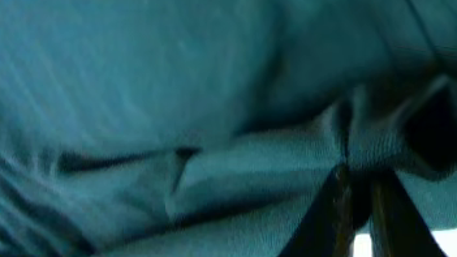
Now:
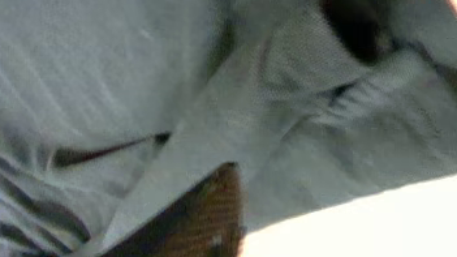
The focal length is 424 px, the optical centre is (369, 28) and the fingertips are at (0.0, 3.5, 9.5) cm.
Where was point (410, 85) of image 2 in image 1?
out of view
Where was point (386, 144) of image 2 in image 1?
[450, 184]
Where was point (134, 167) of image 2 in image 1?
[150, 180]
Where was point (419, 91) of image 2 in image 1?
out of view
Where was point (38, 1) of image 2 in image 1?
[67, 2]
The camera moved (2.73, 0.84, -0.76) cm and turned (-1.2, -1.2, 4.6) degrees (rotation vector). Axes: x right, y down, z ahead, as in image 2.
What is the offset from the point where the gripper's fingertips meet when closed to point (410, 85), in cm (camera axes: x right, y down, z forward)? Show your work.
Match in image 1: out of view, so can't triangulate
Depth ≈ 14.7 cm
Right of the camera = (x - centre x) · depth / focal length = (410 - 369) · 14.7 / 424 = 1.4 cm
Down from the camera = (y - centre y) · depth / focal length = (85 - 28) · 14.7 / 424 = 2.0 cm
From the fingertips = (right, down, depth) - fingertips = (1.4, 2.0, 14.7) - (0.0, 3.5, 9.5) = (1.4, -1.5, 5.2) cm
Is that point where the fingertips would close? no
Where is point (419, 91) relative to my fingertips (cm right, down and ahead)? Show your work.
Match in image 1: out of view, so can't triangulate
Depth ≈ 14.7 cm
Right of the camera = (x - centre x) · depth / focal length = (419 - 369) · 14.7 / 424 = 1.7 cm
Down from the camera = (y - centre y) · depth / focal length = (91 - 28) · 14.7 / 424 = 2.2 cm
From the fingertips = (right, down, depth) - fingertips = (1.7, 2.2, 14.7) - (0.0, 3.5, 9.5) = (1.7, -1.3, 5.2) cm
Is that point where the fingertips would close? no
